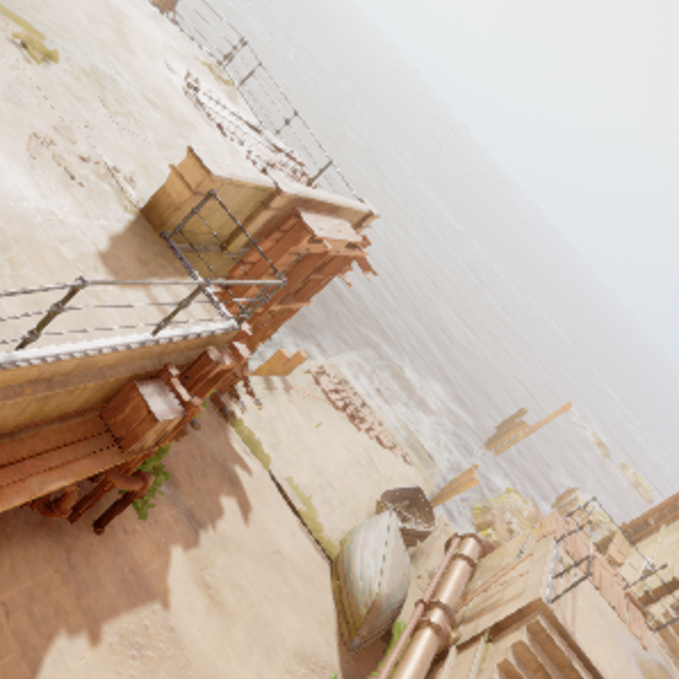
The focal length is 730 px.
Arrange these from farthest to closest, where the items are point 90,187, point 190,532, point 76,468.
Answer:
point 190,532 → point 90,187 → point 76,468

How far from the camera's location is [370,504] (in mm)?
21464

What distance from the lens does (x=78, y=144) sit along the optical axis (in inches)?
396

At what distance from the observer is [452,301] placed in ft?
231

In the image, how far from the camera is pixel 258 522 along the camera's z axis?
14.2 metres

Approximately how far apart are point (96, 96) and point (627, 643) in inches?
605

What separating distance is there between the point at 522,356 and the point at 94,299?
76.3 meters

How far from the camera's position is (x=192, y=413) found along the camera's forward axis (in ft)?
27.8

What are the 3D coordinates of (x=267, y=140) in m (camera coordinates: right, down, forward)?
(-1.92, -5.10, 18.85)

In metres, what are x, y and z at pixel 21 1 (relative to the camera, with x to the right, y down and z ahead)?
(-5.44, -5.74, 12.16)

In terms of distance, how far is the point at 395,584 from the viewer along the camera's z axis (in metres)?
15.0

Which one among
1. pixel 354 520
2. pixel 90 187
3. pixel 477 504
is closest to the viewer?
pixel 90 187

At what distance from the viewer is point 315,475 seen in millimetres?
19036

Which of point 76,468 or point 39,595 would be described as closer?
point 76,468

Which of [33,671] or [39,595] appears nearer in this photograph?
[33,671]

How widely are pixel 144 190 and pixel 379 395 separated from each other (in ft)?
80.3

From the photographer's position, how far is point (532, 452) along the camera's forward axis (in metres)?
54.3

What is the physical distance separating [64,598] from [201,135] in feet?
32.2

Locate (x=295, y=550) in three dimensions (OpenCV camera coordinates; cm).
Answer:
(-96, 433, 1476)

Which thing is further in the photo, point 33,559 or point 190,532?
point 190,532

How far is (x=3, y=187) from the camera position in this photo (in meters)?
7.80

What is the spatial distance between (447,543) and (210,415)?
7.61 m

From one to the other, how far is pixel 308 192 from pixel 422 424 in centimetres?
2476
